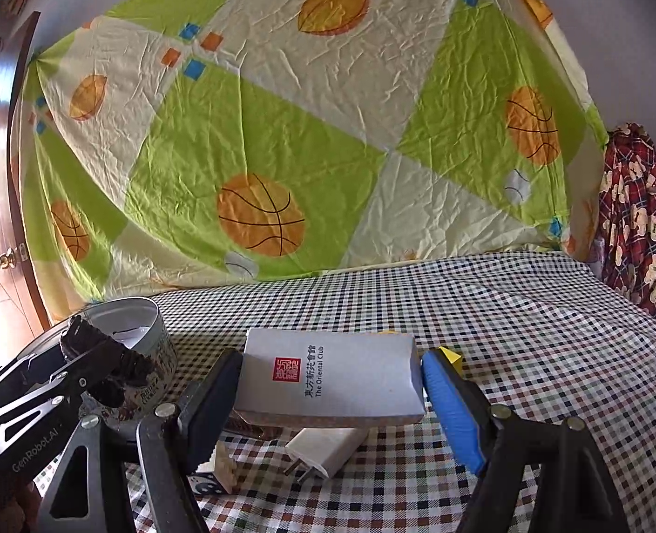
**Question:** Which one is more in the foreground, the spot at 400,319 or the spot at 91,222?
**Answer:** The spot at 400,319 is closest.

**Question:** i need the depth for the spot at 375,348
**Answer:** That's 11.6 cm.

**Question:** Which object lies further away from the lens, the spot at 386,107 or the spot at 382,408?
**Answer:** I think the spot at 386,107.

